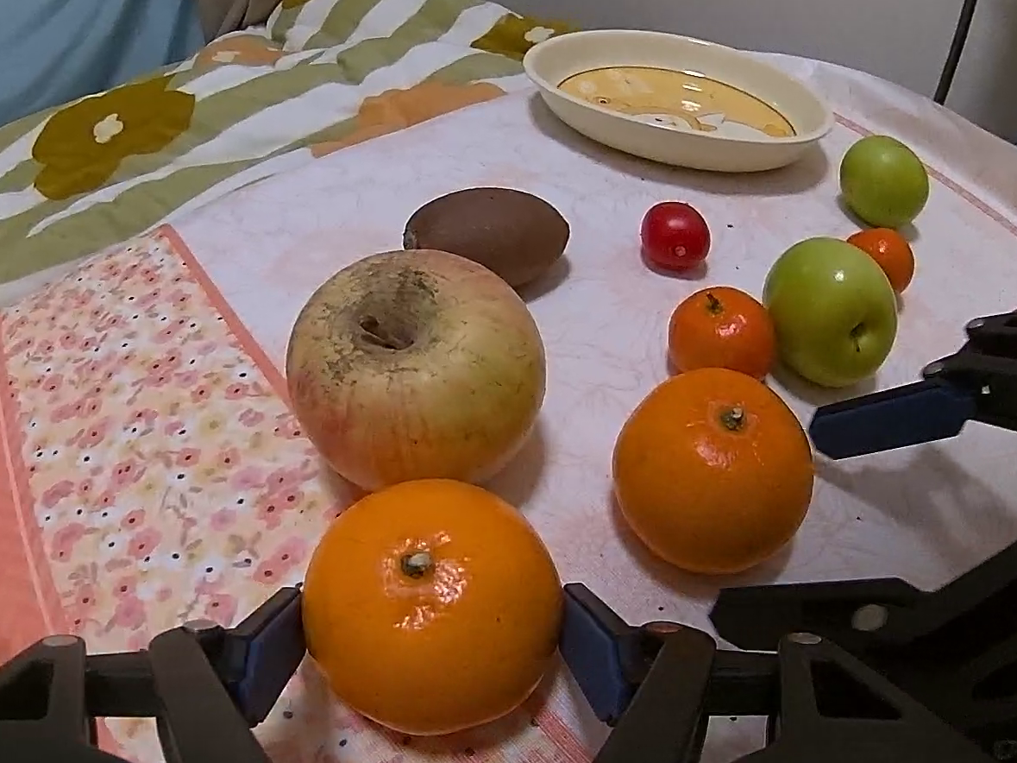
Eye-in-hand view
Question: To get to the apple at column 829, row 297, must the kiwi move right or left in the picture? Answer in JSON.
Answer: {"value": "right"}

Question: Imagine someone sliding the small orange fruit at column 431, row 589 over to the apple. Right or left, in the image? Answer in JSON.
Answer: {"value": "right"}

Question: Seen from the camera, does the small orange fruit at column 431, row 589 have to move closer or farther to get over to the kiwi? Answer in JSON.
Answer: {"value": "farther"}

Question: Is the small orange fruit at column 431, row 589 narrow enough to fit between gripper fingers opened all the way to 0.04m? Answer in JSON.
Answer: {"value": false}

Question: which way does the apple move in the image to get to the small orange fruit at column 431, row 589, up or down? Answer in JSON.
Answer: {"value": "down"}

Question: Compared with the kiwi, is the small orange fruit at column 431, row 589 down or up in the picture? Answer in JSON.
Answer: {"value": "down"}

